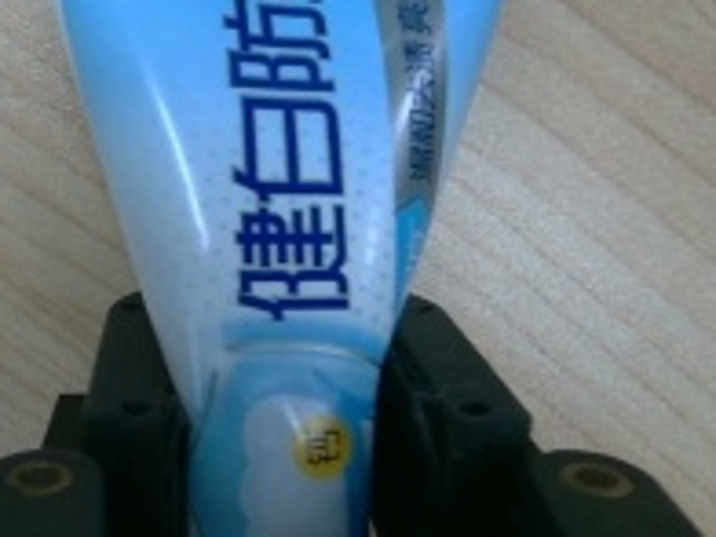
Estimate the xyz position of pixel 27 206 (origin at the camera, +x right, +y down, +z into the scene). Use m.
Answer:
(-0.045, -0.009, 0.103)

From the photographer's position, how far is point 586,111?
120 mm

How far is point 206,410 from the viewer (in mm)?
71

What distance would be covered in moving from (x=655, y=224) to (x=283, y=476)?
7.5cm

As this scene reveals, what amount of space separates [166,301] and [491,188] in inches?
2.38

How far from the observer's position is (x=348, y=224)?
72 millimetres

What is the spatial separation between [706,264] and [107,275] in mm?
86

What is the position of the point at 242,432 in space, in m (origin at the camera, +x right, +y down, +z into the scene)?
(-0.010, 0.015, 0.071)

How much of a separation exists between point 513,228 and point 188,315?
0.061m

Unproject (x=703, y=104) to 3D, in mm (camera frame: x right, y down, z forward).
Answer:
(47, -23, 123)

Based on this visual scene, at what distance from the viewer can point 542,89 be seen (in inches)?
4.65

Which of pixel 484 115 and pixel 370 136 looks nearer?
pixel 370 136

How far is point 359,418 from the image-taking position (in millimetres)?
75

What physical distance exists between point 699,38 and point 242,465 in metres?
0.091

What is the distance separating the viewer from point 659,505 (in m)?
0.071

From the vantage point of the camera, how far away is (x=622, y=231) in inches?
4.82

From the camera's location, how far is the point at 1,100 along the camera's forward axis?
10.1 cm

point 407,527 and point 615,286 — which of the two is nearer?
point 407,527

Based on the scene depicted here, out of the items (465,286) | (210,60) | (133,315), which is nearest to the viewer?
(210,60)

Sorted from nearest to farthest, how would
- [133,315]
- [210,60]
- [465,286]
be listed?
[210,60] < [133,315] < [465,286]

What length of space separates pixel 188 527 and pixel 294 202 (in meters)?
0.032

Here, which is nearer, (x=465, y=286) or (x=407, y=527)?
(x=407, y=527)

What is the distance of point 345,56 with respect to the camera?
0.072 m
